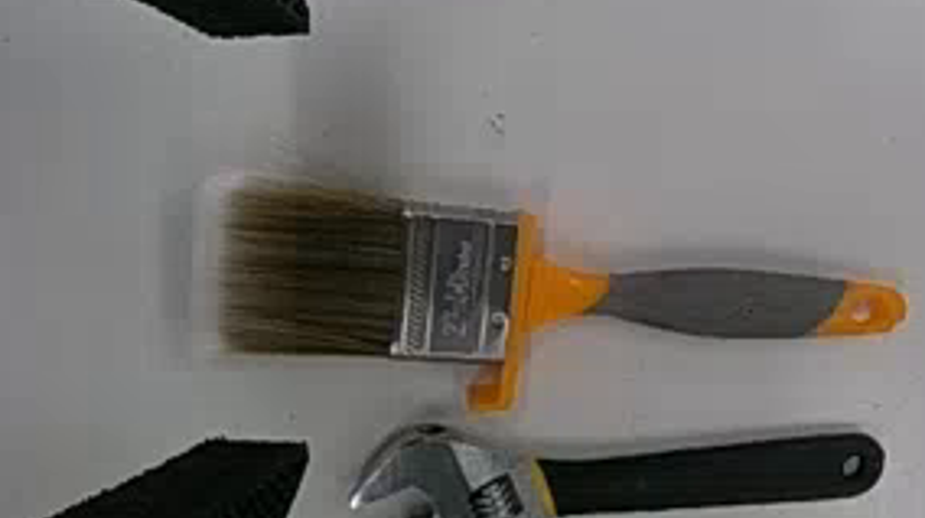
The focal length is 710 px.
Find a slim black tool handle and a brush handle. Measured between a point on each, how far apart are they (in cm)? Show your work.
Slim black tool handle: pixel (806, 467), depth ≈ 25.9 cm
Brush handle: pixel (701, 301), depth ≈ 23.4 cm
Offset in the image plane ≈ 7.7 cm
Depth offset = 25.9 - 23.4 = 2.5 cm
Straight-line distance = √(offset in the image plane² + depth offset²) = √(7.7² + 2.5²) = 8.1 cm
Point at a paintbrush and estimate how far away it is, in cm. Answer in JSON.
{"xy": [359, 275], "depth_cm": 20.9}
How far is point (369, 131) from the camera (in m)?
0.216
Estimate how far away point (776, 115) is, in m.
0.241
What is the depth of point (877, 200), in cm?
25.4
